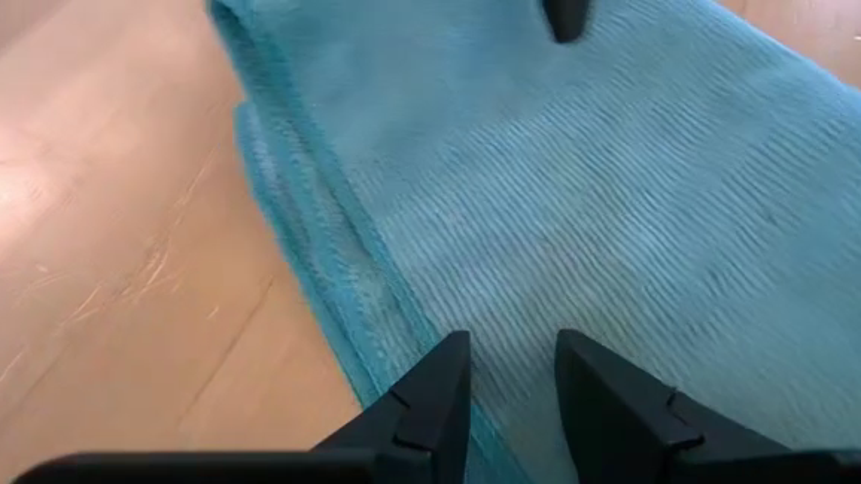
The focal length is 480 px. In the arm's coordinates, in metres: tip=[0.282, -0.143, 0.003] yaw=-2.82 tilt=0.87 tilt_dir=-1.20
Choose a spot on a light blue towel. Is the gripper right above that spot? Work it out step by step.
Light blue towel: pixel (639, 186)
Where the gripper would land: (507, 368)
Gap right in the picture ≈ 0.040 m
Gap up in the picture ≈ 0.049 m
Picture right, in the arm's axes = (cos(yaw), sin(yaw)) = (cos(-2.82), sin(-2.82)) = (-0.949, -0.316)
Picture up, in the arm's axes = (-sin(yaw), cos(yaw)) = (0.316, -0.949)
Move = gap right · picture right + gap up · picture up = 0.040 · (-0.949, -0.316) + 0.049 · (0.316, -0.949) = (-0.022, -0.059) m
Target = tip + move = (0.282, -0.143) + (-0.022, -0.059) = (0.260, -0.202) m
Distance to move = √((-0.022)² + (-0.059)²) = 0.063 m
Lined up (within 0.02 m)? 0.063 ≥ 0.02, so no
